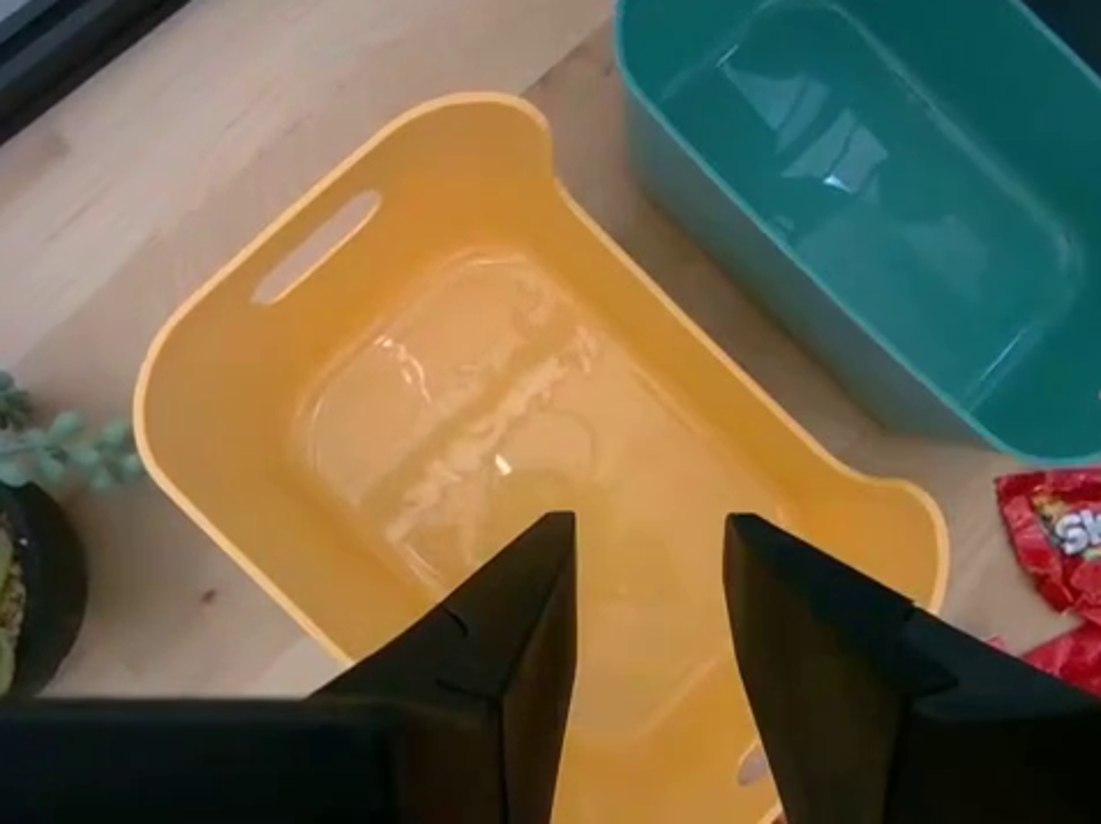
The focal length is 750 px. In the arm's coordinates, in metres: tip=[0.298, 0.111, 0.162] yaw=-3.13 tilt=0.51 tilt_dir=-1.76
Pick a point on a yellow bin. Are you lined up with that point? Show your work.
Yellow bin: at (543, 455)
Where the gripper would land: (576, 536)
Gap right in the picture ~ -0.013 m
Gap up in the picture ~ 0.029 m
Picture right, in the arm's axes = (cos(yaw), sin(yaw)) = (cos(-3.13), sin(-3.13)) = (-1.000, -0.012)
Picture up, in the arm's axes = (-sin(yaw), cos(yaw)) = (0.012, -1.000)
Move = gap right * picture right + gap up * picture up = -0.013 * (-1.000, -0.012) + 0.029 * (0.012, -1.000) = (0.013, -0.029) m
New position = tip + move = (0.298, 0.111) + (0.013, -0.029) = (0.311, 0.082) m
Length of the move = sqrt(0.013**2 + (-0.029)**2) = 0.032 m
Lined up (within 0.02 m)? 0.032 >= 0.02, so no
